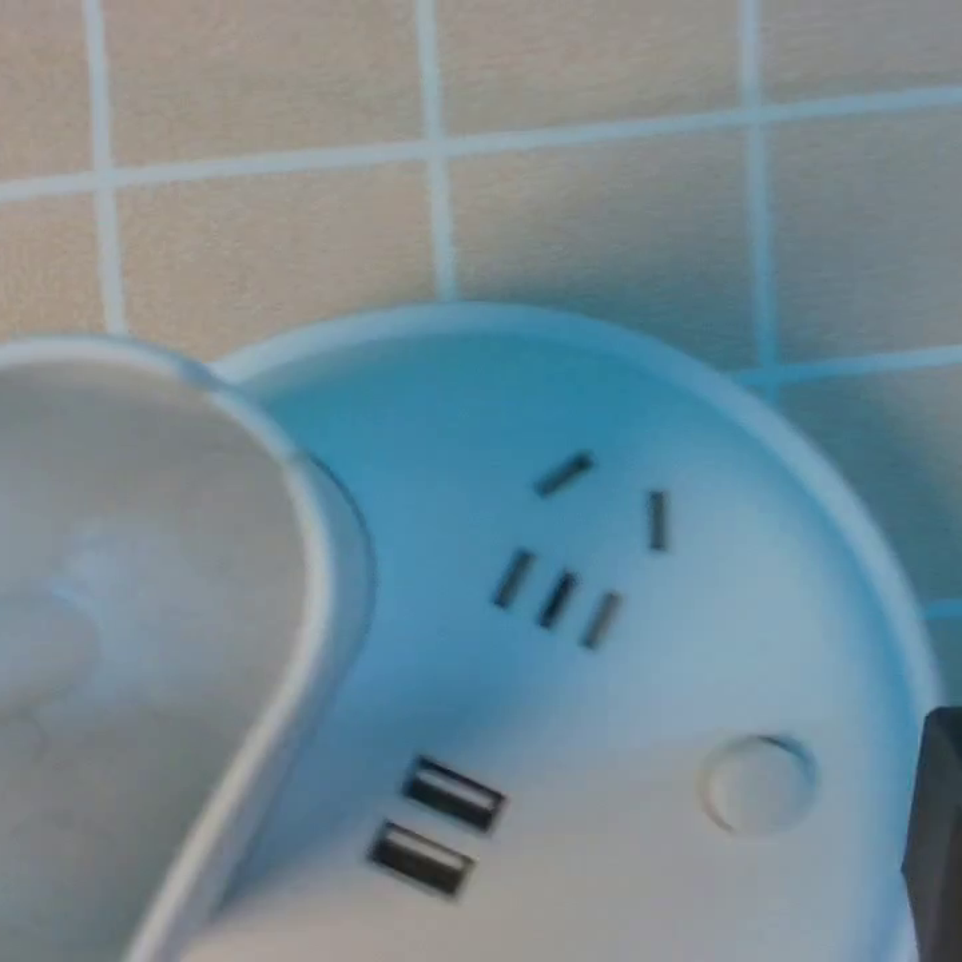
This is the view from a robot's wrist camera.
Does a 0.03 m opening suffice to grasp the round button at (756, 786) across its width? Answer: Yes
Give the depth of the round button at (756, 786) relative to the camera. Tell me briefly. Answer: About 0.152 m from the camera.
